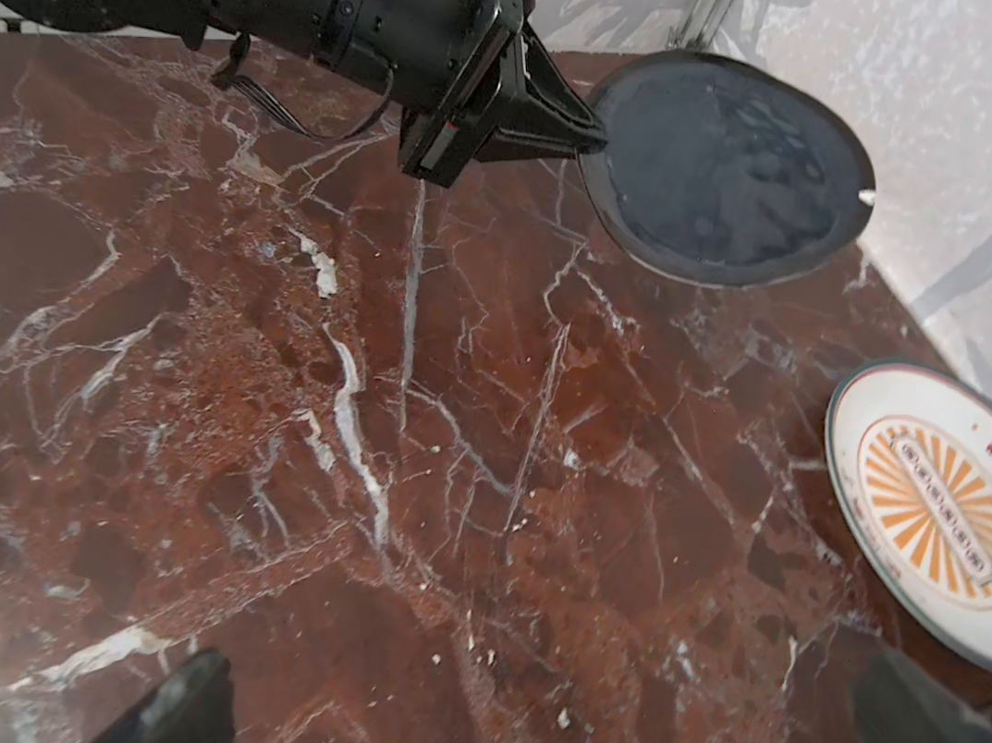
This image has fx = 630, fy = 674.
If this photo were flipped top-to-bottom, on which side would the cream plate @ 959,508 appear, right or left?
Right

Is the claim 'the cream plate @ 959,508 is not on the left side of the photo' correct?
Yes

